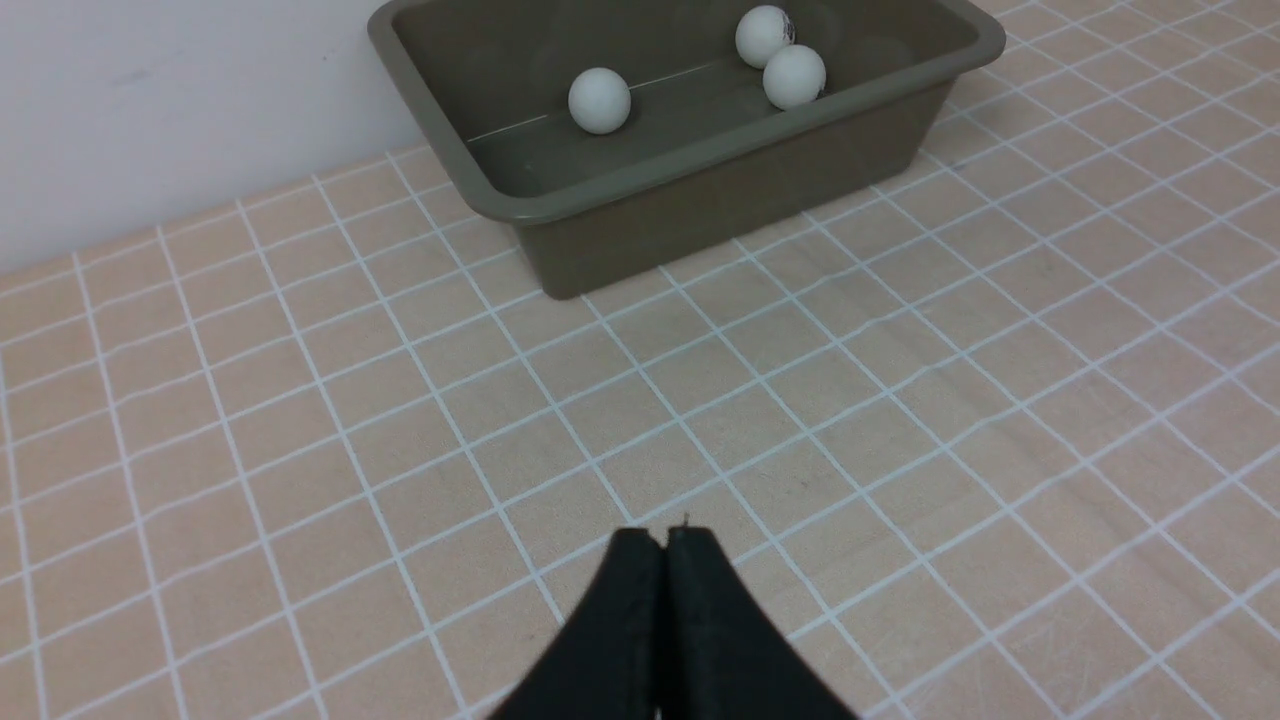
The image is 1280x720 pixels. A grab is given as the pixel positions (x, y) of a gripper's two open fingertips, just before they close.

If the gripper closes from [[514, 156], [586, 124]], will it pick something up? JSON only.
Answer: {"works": false, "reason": "finger_hits_object"}

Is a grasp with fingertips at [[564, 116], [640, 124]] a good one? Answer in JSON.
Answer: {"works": true}

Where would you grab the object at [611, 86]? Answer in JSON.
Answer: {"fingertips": [[565, 135], [637, 109]]}

